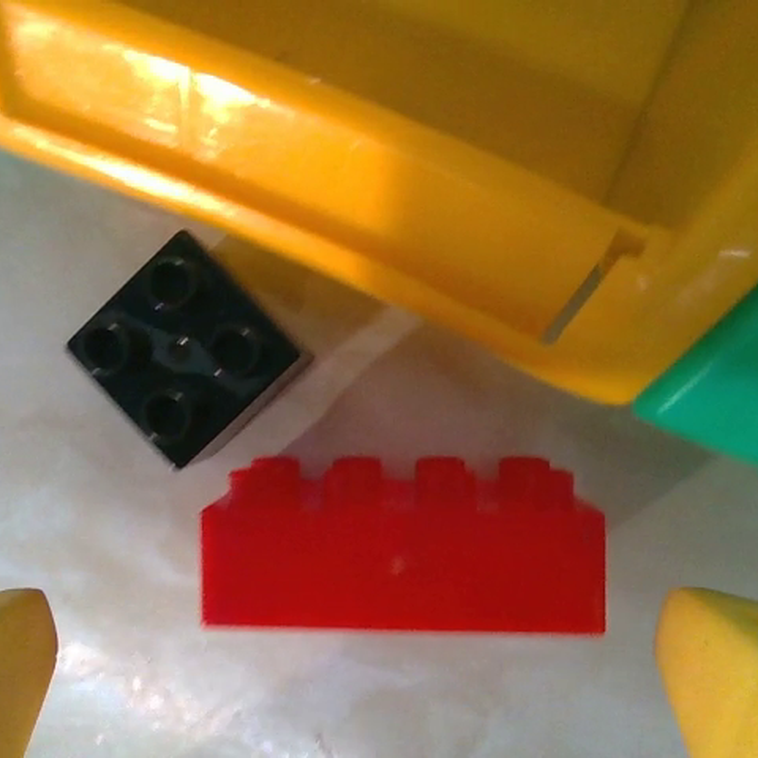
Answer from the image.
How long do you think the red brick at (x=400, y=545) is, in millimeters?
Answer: 63 millimeters
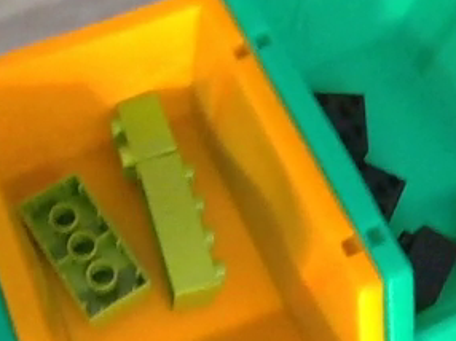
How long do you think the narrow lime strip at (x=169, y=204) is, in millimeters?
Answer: 67 millimeters
